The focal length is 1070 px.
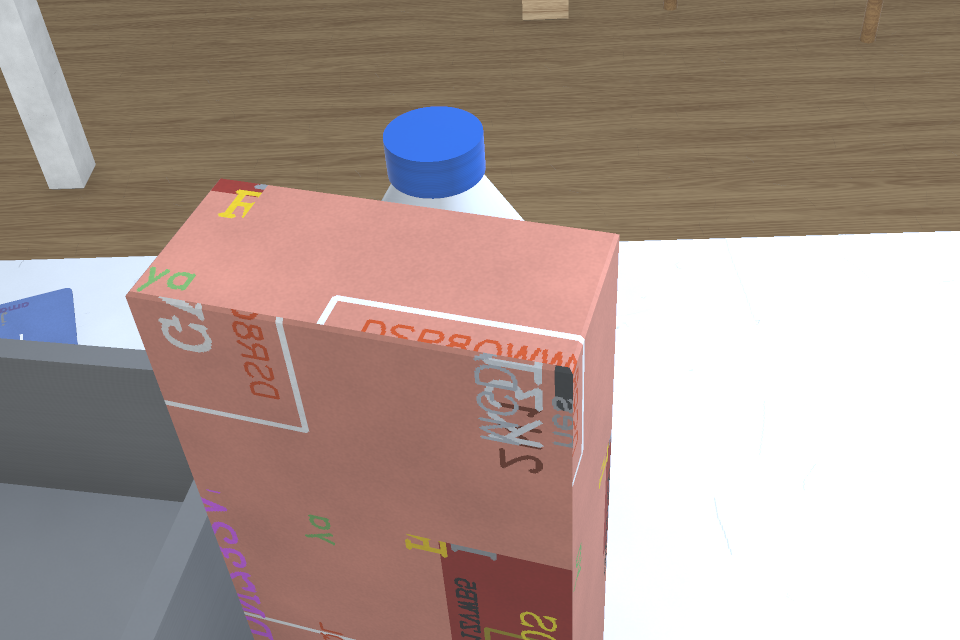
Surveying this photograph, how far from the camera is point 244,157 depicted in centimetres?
180.7

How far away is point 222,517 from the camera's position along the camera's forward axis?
265 millimetres

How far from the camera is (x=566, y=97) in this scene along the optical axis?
1.89 m

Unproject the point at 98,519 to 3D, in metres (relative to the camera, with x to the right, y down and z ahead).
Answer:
(-0.143, 0.075, 0.400)

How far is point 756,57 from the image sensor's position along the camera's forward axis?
6.407 ft

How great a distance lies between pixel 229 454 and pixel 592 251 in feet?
0.31

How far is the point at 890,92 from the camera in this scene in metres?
1.84

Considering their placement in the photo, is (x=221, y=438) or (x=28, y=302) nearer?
(x=221, y=438)

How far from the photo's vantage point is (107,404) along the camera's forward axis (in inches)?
14.60

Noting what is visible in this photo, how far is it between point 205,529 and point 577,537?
0.12m

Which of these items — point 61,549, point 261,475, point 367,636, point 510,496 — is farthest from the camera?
point 61,549

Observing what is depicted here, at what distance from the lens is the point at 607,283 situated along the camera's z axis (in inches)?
8.55

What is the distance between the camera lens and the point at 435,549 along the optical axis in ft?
0.81

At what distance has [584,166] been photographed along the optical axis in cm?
173.1

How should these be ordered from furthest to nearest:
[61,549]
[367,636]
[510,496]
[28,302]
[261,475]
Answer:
[28,302]
[61,549]
[367,636]
[261,475]
[510,496]

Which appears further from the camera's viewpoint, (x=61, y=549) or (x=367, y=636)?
(x=61, y=549)

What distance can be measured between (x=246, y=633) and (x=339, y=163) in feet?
4.87

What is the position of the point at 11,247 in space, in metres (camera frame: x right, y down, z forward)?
(-0.727, -0.112, 1.659)

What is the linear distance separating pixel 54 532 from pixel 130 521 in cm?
2.8

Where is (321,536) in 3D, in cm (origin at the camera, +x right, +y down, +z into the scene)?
(-3.8, 5.2, 25.7)

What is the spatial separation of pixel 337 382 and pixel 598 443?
0.211 ft

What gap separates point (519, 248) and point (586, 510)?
0.06 metres

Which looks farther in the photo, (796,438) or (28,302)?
(28,302)
